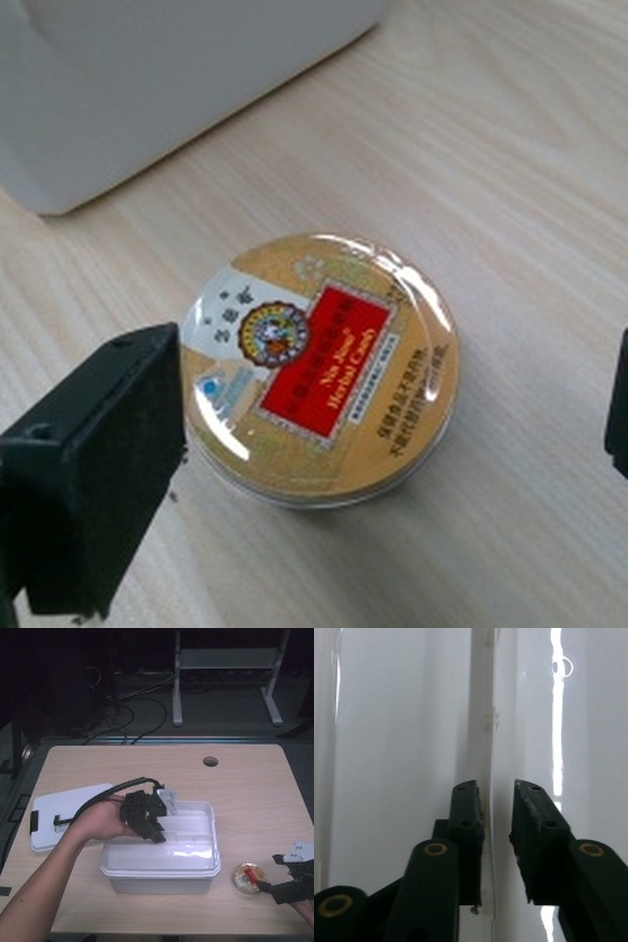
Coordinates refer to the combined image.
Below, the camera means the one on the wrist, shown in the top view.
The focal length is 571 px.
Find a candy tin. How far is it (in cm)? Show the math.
Location: (317, 365)
Endpoints: (319, 236), (319, 506)
Apparent size = 506 - 236 = 270 px
Real size ≈ 6.9 cm
Depth = focal length · real size / apparent size = 571 · 6.9 / 270 = 14.6 cm
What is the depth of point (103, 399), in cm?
7.1
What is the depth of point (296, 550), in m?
0.14
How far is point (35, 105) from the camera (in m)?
0.15
